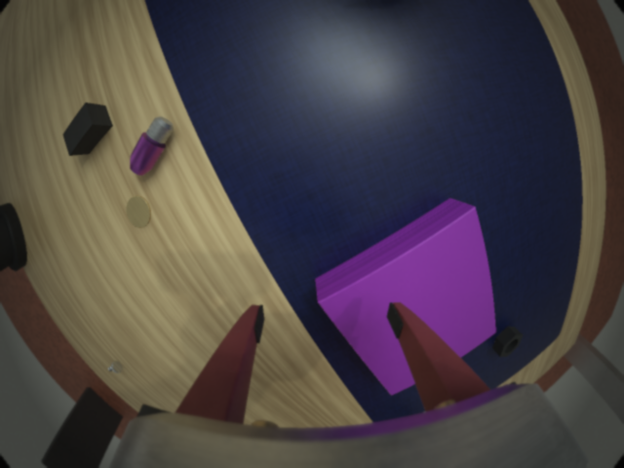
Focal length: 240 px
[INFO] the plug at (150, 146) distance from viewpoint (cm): 10.8
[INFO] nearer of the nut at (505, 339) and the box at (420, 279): box
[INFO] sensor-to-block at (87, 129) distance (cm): 9.4
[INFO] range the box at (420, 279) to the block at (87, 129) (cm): 23.2
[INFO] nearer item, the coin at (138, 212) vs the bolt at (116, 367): coin
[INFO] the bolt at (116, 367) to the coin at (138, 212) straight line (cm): 20.4
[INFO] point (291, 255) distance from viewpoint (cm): 14.9
